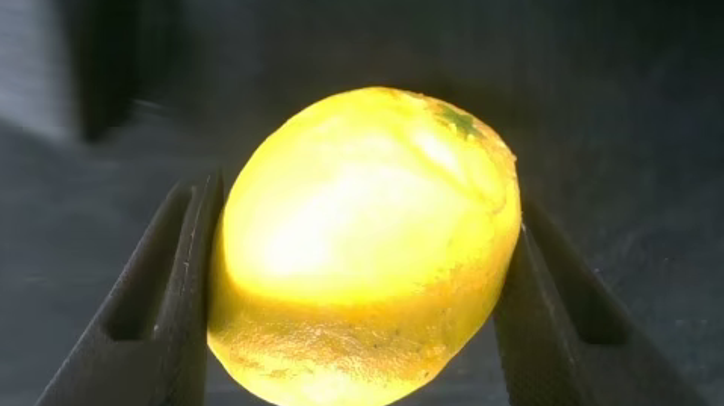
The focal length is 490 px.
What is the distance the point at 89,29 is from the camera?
0.097 metres

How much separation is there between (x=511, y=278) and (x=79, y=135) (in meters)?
0.098

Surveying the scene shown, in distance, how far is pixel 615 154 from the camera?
14.1 centimetres

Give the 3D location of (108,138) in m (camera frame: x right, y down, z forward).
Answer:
(-0.075, -0.019, 0.139)

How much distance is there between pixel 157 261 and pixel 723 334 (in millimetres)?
191

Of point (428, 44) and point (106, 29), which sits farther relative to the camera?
point (428, 44)

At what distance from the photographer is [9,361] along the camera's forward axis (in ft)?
0.676

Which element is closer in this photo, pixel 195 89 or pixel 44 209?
pixel 195 89

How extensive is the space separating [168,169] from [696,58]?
14.2cm

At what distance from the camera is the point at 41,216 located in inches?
6.16

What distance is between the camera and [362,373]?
100 mm

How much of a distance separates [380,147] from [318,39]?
0.147ft

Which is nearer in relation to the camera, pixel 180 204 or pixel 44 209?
pixel 180 204

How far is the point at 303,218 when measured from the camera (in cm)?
9.1

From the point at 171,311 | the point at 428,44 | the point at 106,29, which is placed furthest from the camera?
the point at 428,44

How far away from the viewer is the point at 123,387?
0.067 m

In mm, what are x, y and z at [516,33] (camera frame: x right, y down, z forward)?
(36, -41, 122)

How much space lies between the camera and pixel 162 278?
88 millimetres

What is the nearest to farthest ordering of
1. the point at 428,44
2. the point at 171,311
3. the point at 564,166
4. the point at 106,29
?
the point at 171,311 → the point at 106,29 → the point at 428,44 → the point at 564,166

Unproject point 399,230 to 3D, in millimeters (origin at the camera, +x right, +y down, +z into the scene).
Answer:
(7, 5, 90)

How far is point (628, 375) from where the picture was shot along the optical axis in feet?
0.254

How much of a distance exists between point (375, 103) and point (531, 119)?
0.179 ft

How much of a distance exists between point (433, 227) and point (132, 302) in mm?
55
